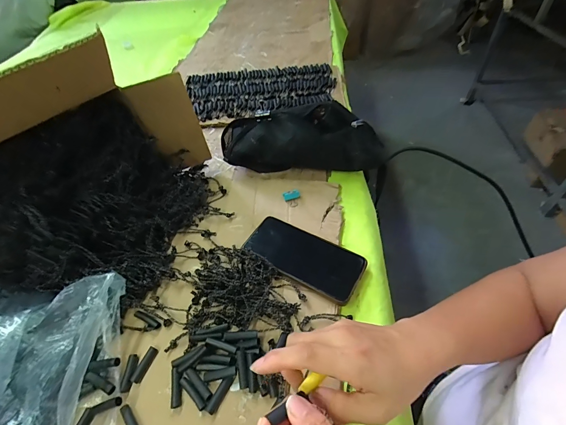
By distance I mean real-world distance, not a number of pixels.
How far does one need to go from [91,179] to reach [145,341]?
22.4 cm

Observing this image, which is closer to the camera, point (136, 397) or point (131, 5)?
point (136, 397)

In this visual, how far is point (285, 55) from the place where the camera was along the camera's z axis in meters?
0.87

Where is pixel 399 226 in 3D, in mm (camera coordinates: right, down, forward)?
(553, 67, 1387)

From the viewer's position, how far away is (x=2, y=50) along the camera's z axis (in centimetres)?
131.5

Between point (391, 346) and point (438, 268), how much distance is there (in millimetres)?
1181

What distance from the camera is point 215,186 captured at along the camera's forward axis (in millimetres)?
507

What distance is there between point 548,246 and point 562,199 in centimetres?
39.6

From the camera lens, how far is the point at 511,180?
5.327 feet

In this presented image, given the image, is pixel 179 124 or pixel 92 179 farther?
pixel 179 124

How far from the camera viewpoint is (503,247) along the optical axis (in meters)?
1.24

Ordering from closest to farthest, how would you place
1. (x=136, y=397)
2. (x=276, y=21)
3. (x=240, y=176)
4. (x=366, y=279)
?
(x=136, y=397) < (x=366, y=279) < (x=240, y=176) < (x=276, y=21)

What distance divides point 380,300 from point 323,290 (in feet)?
0.25

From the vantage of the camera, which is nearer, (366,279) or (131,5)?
(366,279)

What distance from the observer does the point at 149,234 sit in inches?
16.49

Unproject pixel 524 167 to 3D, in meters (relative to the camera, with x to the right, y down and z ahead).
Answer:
(1.331, -0.247, 1.606)

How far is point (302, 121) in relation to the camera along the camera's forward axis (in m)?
0.48

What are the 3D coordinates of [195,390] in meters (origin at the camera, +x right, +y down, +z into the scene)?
(-0.091, 0.184, 0.301)

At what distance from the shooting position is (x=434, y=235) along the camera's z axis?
135.7 cm

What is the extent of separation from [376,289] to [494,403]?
0.509ft

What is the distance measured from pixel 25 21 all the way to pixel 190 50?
944 millimetres

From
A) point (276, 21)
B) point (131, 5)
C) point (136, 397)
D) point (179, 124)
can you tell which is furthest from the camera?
point (131, 5)

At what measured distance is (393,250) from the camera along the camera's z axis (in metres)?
1.30
